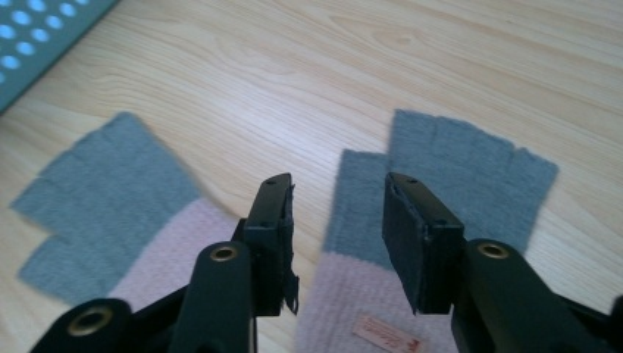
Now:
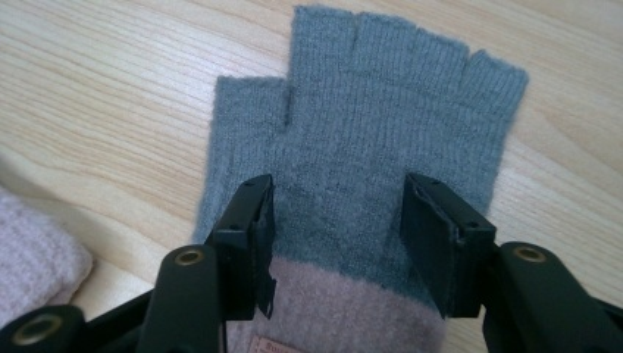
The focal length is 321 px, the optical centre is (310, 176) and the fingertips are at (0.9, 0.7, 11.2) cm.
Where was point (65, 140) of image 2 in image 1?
[241, 178]
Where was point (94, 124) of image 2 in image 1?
[259, 170]
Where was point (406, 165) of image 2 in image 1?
[465, 218]
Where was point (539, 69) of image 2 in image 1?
[571, 163]
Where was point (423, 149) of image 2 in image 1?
[478, 209]
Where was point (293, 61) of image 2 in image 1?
[392, 143]
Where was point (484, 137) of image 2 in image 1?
[522, 206]
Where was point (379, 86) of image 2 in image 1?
[449, 165]
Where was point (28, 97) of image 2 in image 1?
[222, 150]
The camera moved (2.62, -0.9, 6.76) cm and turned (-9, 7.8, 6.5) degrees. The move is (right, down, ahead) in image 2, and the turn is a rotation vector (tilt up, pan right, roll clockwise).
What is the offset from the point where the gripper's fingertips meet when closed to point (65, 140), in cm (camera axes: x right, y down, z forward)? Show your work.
Match in image 1: (241, 178)
Lens distortion: small
Corrected for the turn = (241, 178) rotated by (9, -7.8, -6.5) degrees = (190, 137)
Parallax in x = 190 - 65 = 125 px
Pixels from centre = 190 - 310 = -120 px
Depth = (focal length * move right - pixels from centre * move ahead) / parallax = (321 * 2.62 - (-120) * 6.76) / 125 = (841.02 - (-811.2)) / 125 = 1652.22 / 125 = 13.2 cm
Right of the camera = (x - centre x) * depth / focal length = (65 - 310) * 13.2 / 321 = -10.1 cm
Down from the camera = (y - centre y) * depth / focal length = (140 - 176) * 13.2 / 321 = -1.5 cm
From the fingertips = (right, down, depth) - fingertips = (-10.1, -1.5, 13.2) - (0.9, 0.7, 11.2) = (-11.0, -2.2, 2.0) cm
Between the fingers? no
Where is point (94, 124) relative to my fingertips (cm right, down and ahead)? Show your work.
Match in image 1: (259, 170)
Lens distortion: small
Corrected for the turn = (259, 170) rotated by (9, -7.8, -6.5) degrees = (209, 127)
Parallax in x = 209 - 94 = 115 px
Pixels from centre = 209 - 310 = -101 px
Depth = (focal length * move right - pixels from centre * move ahead) / parallax = (321 * 2.62 - (-101) * 6.76) / 115 = (841.02 - (-682.76)) / 115 = 1523.78 / 115 = 13.3 cm
Right of the camera = (x - centre x) * depth / focal length = (94 - 310) * 13.3 / 321 = -8.9 cm
Down from the camera = (y - centre y) * depth / focal length = (124 - 176) * 13.3 / 321 = -2.2 cm
From the fingertips = (right, down, depth) - fingertips = (-8.9, -2.2, 13.3) - (0.9, 0.7, 11.2) = (-9.8, -2.9, 2.1) cm
Between the fingers? no
